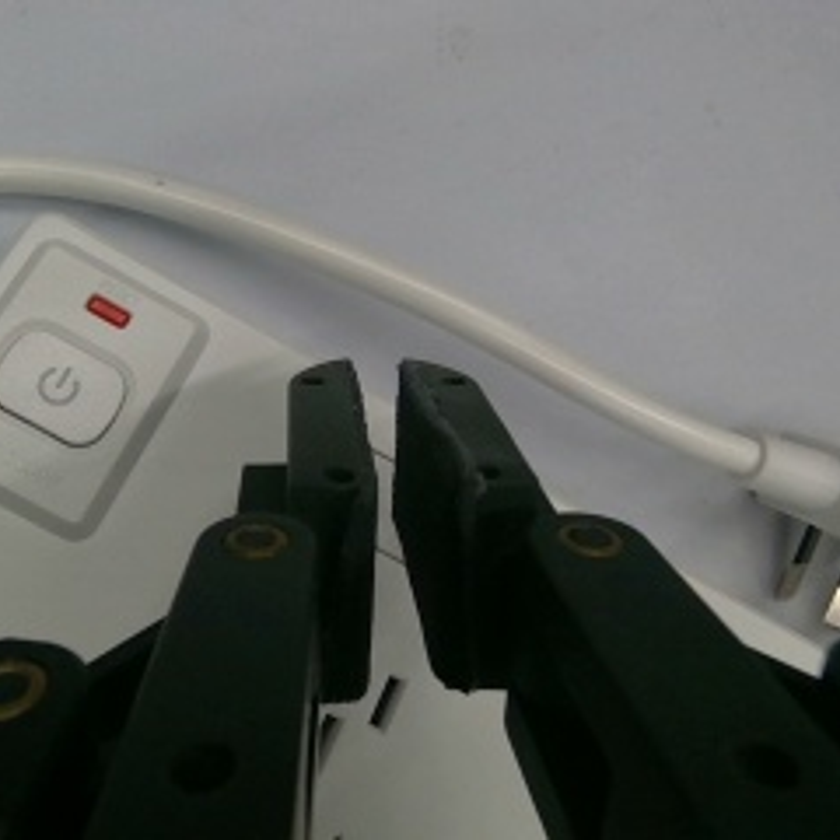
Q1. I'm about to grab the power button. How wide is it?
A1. 1.3 centimetres

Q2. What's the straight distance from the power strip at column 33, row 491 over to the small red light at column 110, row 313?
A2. 2.9 centimetres

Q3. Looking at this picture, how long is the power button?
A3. 1.8 centimetres

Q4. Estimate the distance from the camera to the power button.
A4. 11.0 centimetres

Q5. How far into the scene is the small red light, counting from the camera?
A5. 11.5 centimetres

